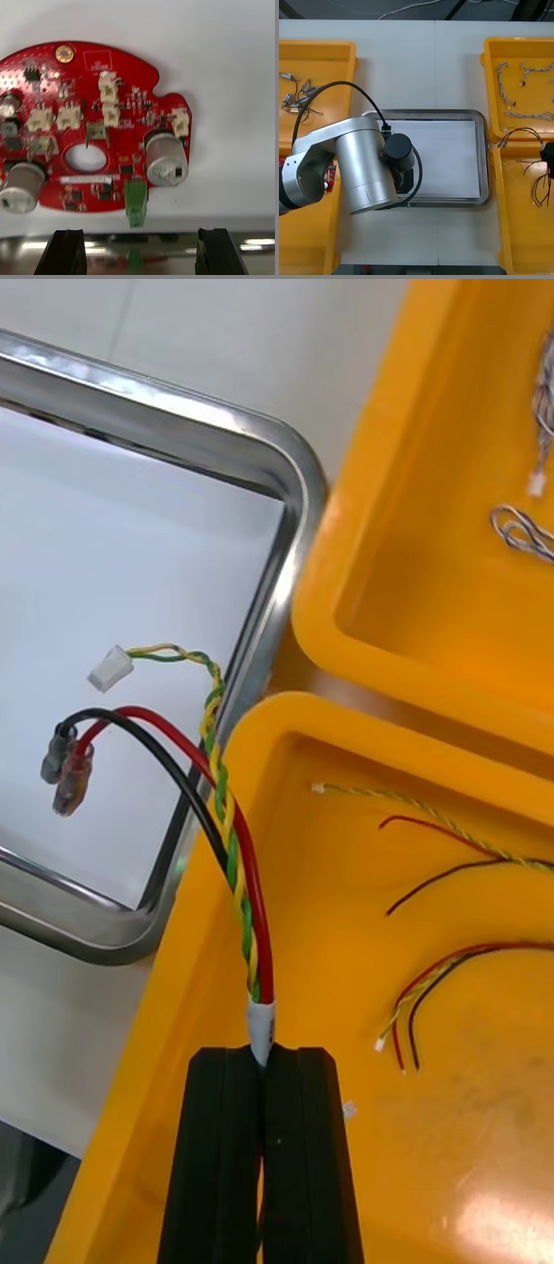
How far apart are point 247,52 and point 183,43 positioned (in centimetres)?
2.7

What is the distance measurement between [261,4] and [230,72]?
0.029 m

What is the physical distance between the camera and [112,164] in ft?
0.427

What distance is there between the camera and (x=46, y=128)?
0.109m

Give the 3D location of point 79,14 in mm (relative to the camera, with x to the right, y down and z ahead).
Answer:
(-22, -47, 104)

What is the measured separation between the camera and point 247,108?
0.125 metres

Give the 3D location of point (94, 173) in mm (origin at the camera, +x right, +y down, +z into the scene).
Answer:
(-20, 16, 134)

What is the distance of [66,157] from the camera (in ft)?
0.426

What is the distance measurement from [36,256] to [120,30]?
120mm

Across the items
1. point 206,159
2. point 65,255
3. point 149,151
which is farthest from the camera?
point 206,159

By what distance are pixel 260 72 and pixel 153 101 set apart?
0.160ft

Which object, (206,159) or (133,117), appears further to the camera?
(206,159)

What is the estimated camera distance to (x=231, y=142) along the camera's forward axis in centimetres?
13.3

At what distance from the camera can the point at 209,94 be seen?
121 millimetres

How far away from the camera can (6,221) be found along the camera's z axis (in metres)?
0.150

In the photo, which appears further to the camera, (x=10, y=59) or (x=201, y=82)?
(x=201, y=82)

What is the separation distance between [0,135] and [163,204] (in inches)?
3.29

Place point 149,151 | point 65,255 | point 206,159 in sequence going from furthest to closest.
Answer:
point 206,159 → point 149,151 → point 65,255

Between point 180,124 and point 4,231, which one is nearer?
point 180,124

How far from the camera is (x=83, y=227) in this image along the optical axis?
0.156 metres

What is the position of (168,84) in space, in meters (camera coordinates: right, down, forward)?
(0.013, -0.022, 0.119)

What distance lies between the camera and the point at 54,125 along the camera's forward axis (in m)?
0.115

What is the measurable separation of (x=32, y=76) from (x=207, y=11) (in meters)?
0.071
